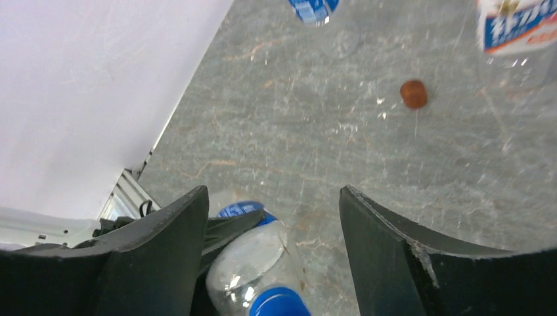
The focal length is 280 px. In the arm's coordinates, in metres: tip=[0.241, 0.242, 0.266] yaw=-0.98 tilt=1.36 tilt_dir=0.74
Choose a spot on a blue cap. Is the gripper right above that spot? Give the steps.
Blue cap: at (279, 302)
Spot straight below the gripper: (391, 245)
Gap right in the image ≈ -0.010 m
Gap up in the image ≈ -0.054 m
Image right, in the arm's axes = (cos(yaw), sin(yaw)) = (cos(-0.98), sin(-0.98)) = (0.557, -0.830)
Image up, in the arm's axes = (-sin(yaw), cos(yaw)) = (0.830, 0.557)
Move = gap right · image right + gap up · image up = -0.010 · (0.557, -0.830) + (-0.054) · (0.830, 0.557) = (-0.050, -0.022) m
Target = tip + move = (0.241, 0.242) + (-0.050, -0.022) = (0.191, 0.220) m
Length of the move = √((-0.050)² + (-0.022)²) = 0.055 m
Lined up (within 0.02 m)? 0.055 ≥ 0.02, so no
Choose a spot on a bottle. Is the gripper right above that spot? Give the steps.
Bottle: at (517, 22)
Spot straight below the gripper: (391, 245)
Gap right in the image ≈ 0.153 m
Gap up in the image ≈ 0.150 m
Image right, in the arm's axes = (cos(yaw), sin(yaw)) = (cos(-0.98), sin(-0.98)) = (0.557, -0.830)
Image up, in the arm's axes = (-sin(yaw), cos(yaw)) = (0.830, 0.557)
Move = gap right · image right + gap up · image up = 0.153 · (0.557, -0.830) + 0.150 · (0.830, 0.557) = (0.210, -0.043) m
Target = tip + move = (0.241, 0.242) + (0.210, -0.043) = (0.451, 0.199) m
Length of the move = √(0.210² + (-0.043)²) = 0.214 m
Lined up (within 0.02 m)? 0.214 ≥ 0.02, so no
